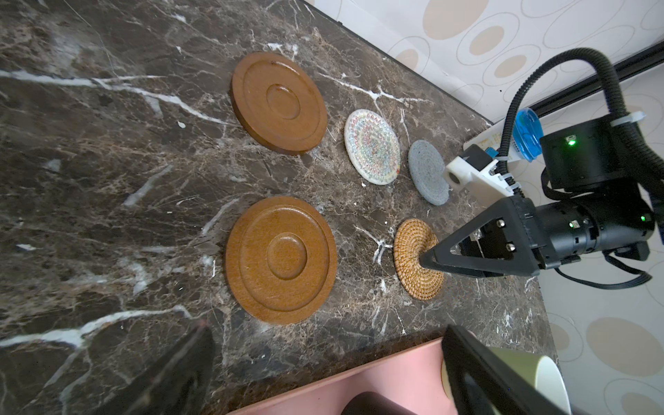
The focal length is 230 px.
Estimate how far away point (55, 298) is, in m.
0.140
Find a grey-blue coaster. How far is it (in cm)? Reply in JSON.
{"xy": [425, 160], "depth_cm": 39.3}
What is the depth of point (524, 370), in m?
0.235
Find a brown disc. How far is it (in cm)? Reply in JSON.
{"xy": [280, 110], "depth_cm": 25.5}
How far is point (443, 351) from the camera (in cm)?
9.6
